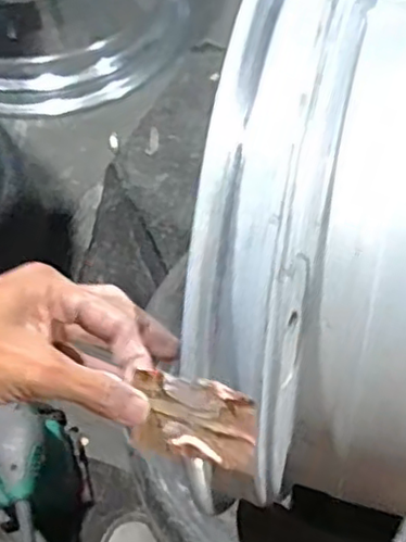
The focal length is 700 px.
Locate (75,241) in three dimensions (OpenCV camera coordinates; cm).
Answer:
(-19.1, -3.9, 109.2)

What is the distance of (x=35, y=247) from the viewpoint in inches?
41.68

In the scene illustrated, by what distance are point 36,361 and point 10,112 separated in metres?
1.03

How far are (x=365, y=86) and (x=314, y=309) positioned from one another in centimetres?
13.3

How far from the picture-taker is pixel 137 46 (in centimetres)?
126.9

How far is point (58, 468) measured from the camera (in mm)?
786

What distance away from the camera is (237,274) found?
15.70 inches

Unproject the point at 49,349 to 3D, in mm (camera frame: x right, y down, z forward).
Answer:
(-72, 38, 332)

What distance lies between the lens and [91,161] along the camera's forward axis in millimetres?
1211

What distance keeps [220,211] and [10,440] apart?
0.47m

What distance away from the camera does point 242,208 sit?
0.40 meters

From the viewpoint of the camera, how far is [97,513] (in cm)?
79.9

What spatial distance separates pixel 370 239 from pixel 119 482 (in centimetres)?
52.8

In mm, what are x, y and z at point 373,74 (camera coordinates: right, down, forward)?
(102, -114, 429)

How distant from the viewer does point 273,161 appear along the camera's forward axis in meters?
0.40

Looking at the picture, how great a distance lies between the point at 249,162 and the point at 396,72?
109 mm

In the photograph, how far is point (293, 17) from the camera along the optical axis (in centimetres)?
43.0

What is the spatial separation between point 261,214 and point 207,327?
70 millimetres
